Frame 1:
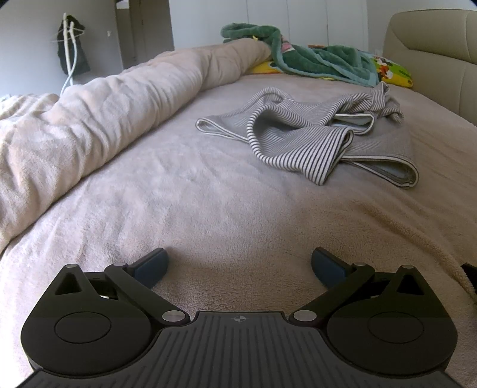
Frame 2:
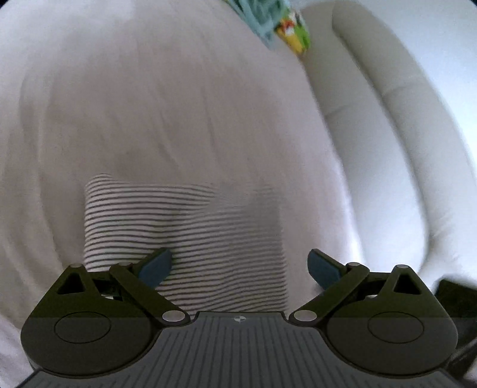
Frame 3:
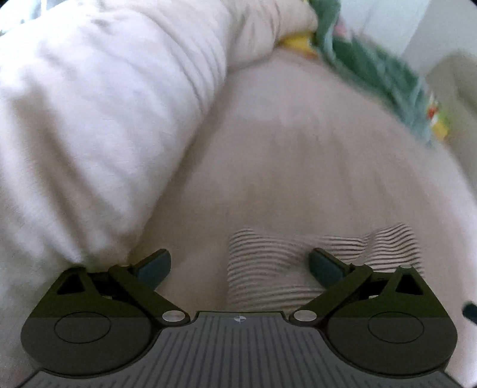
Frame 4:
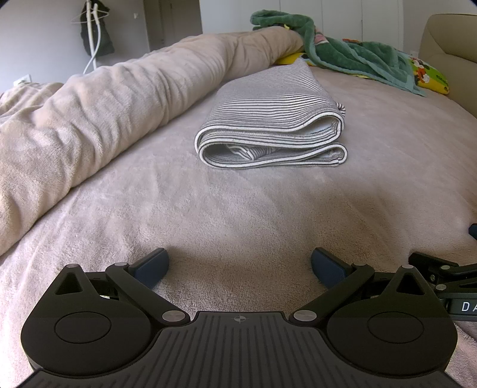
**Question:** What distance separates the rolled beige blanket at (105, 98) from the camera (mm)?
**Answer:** 230

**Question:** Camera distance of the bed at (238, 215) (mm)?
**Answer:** 175

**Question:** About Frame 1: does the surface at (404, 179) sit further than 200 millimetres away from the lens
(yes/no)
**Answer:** Yes.

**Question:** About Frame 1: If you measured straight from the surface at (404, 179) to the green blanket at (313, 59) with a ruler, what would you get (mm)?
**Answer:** 828

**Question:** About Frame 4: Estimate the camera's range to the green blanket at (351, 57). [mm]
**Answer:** 712

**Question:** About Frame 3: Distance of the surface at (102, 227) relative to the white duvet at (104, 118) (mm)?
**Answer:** 52

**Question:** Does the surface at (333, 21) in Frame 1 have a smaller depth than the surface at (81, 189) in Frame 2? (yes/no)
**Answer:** No.

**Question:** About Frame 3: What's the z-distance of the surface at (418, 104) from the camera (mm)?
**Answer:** 627

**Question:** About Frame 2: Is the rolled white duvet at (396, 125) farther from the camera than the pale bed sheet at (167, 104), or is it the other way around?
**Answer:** rolled white duvet

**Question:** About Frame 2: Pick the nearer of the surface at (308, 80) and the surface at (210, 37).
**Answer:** surface at (210, 37)

